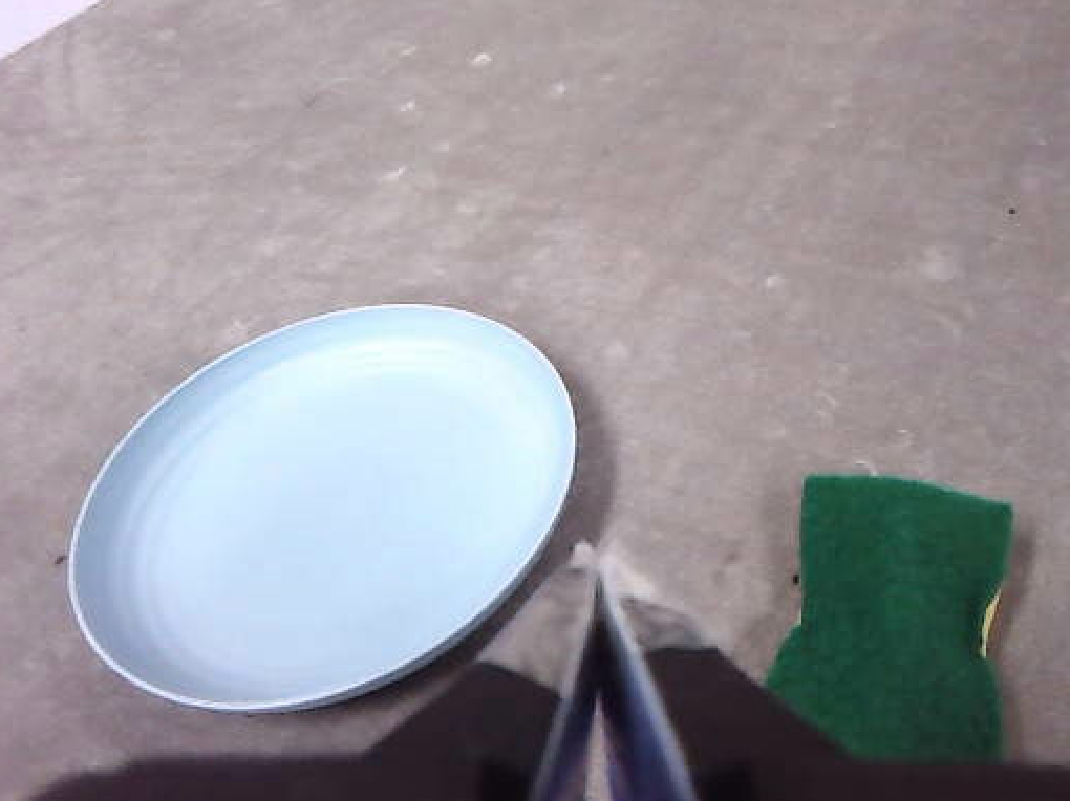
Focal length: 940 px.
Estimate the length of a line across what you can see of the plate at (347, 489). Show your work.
Real span ≈ 19.7 cm
Opposite edges: (83, 630), (565, 389)
Span in the image = √((565 - 83)² + (630 - 389)²) = 539 px
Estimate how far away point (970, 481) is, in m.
0.359
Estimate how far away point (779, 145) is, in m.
0.536
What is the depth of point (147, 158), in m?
0.634
